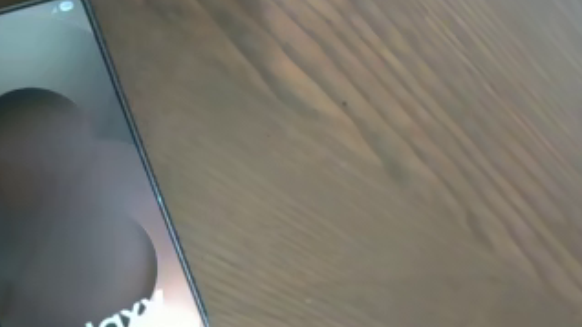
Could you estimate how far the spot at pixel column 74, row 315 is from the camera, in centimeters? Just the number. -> 23.1
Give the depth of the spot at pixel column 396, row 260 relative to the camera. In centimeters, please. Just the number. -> 35.0
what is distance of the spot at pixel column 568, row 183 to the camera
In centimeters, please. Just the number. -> 45.3
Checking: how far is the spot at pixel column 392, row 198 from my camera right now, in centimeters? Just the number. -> 34.6
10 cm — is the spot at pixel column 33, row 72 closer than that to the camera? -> No.
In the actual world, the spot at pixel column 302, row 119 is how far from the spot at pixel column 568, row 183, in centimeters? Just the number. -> 25.3
